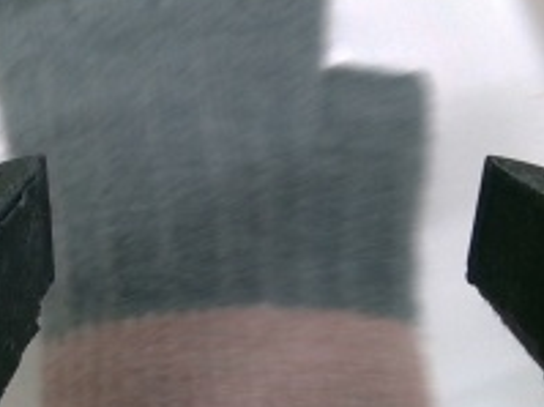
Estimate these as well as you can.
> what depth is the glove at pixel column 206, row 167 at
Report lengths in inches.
6.9
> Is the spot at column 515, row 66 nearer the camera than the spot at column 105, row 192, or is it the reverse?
spot at column 105, row 192
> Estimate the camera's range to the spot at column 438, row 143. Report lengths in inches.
7.5
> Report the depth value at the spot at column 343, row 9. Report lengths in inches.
7.5
